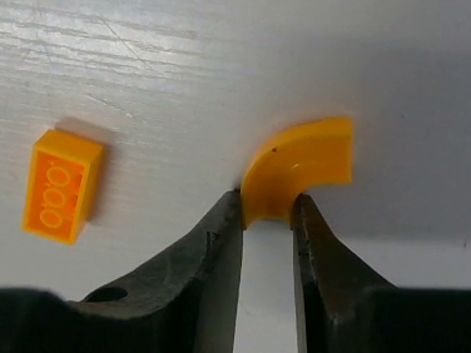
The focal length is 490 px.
Locate a small orange block with one point.
(63, 184)
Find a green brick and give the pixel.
I can't find the green brick in this picture.
camera to the curved orange lego distance pls
Tell me briefly.
About 0.135m.
